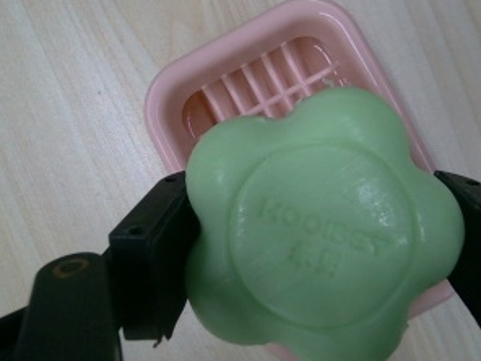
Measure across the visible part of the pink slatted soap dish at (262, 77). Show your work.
True size: about 8.4 cm
Edge pixels: (151, 84), (387, 84)
Size in pixels = 387 - 151 = 236 px
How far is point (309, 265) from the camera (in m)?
0.07
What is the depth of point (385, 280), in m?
0.07
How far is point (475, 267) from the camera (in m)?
0.08
